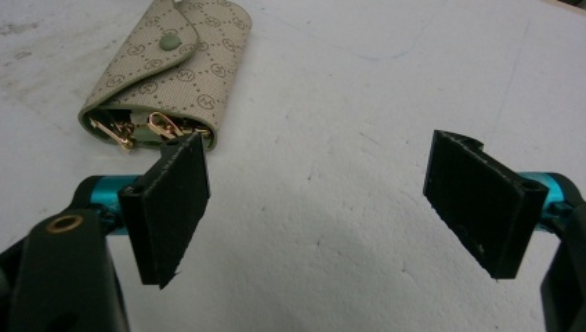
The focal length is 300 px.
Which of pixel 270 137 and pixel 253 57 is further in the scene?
pixel 253 57

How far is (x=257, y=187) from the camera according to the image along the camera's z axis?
0.472 feet

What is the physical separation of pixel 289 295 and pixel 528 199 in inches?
3.37

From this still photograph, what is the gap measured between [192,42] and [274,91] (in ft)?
0.17

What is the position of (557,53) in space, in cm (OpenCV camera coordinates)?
(21.2, -9.0, 23.9)

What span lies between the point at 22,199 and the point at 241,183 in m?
0.09

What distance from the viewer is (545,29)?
0.26 metres

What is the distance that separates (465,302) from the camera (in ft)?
0.40

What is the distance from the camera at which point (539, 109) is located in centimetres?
19.7

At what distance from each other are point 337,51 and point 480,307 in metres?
0.17

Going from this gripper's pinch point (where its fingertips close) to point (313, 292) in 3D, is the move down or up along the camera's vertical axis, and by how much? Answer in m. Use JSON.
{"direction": "down", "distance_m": 0.044}

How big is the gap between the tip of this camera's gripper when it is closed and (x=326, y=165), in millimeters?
44

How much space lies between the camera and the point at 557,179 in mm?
81

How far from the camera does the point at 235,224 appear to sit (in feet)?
0.43

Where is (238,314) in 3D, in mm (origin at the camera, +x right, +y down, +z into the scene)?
(-20, 56, 112)

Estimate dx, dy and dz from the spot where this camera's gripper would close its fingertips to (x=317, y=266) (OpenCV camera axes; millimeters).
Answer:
(1, 35, 13)

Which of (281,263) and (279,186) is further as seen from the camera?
(279,186)

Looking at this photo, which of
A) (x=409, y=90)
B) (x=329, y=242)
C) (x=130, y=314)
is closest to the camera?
(x=130, y=314)

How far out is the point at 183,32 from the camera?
156 millimetres

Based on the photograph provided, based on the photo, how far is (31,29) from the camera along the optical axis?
0.628ft

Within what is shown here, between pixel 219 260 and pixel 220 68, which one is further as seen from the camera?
pixel 220 68

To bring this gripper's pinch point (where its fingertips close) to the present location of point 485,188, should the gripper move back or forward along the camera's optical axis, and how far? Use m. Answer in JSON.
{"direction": "back", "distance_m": 0.033}

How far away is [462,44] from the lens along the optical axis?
0.761 feet

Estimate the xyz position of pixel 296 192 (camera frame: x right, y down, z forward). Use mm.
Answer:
(2, 13, 144)

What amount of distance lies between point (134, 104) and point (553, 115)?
249mm

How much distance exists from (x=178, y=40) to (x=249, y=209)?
0.09 m

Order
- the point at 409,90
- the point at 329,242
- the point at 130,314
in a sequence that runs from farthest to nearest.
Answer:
the point at 409,90 > the point at 329,242 > the point at 130,314
